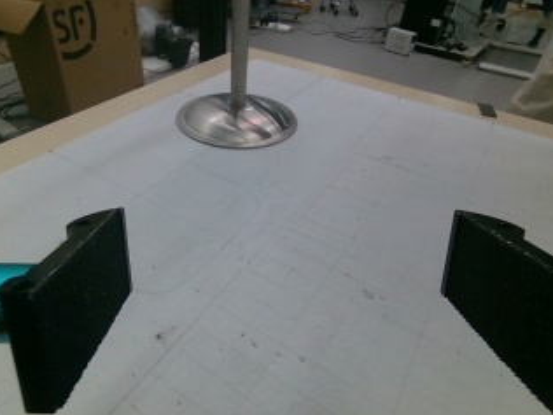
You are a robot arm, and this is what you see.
What distance separates pixel (520, 170) from the camera?
A: 12 inches
B: 17 inches
C: 24 inches
B
What distance separates pixel (284, 146) from the camera?
A: 2 inches
B: 17 inches
C: 8 inches
D: 4 inches
B
How far is pixel (447, 16) from me, looking through this camera?
A: 117 inches
B: 82 inches
A
So how far away from us is pixel (76, 84) in this picture?
A: 62 inches
B: 136 inches
C: 299 inches
A
What's the range from the camera to pixel (104, 246)?
A: 11 inches
B: 19 inches
C: 3 inches
D: 6 inches
C
Depth estimate for pixel (410, 214), please.
A: 28 inches
B: 20 inches
C: 14 inches
C
